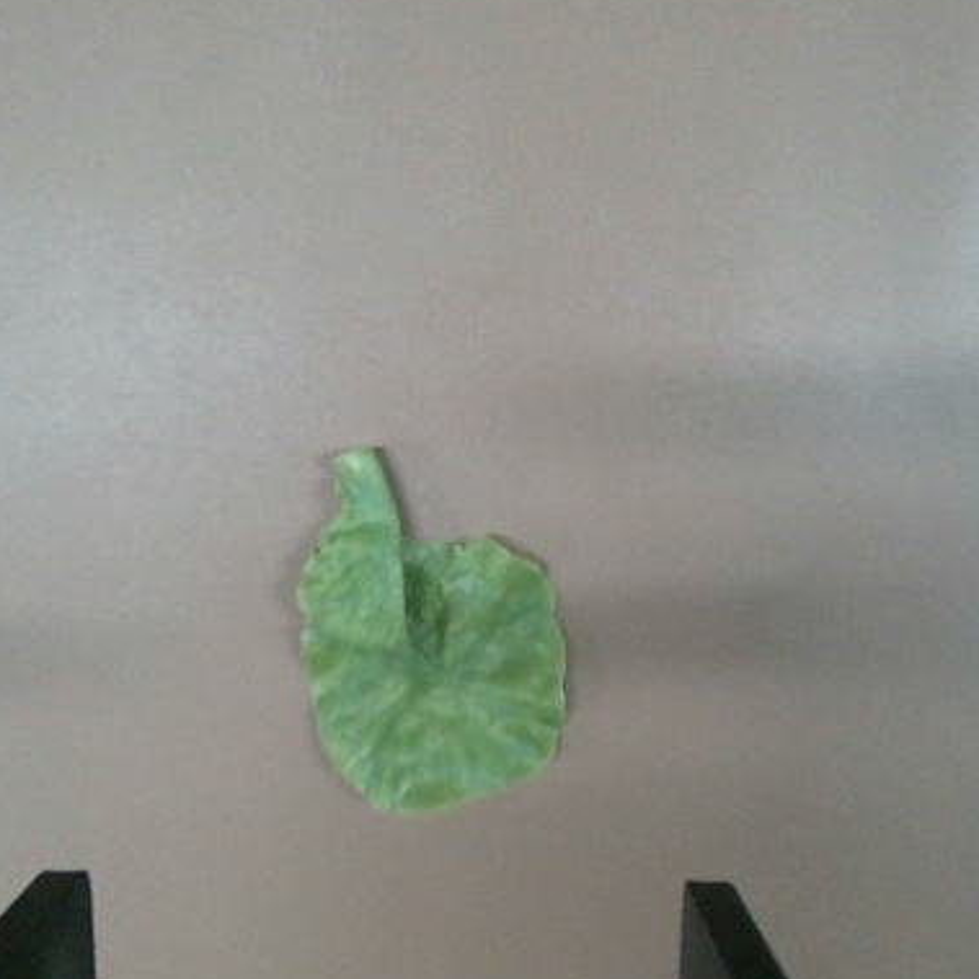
Along where the gripper points, the separation between its tips and the lettuce at 430,672 is 24 cm.
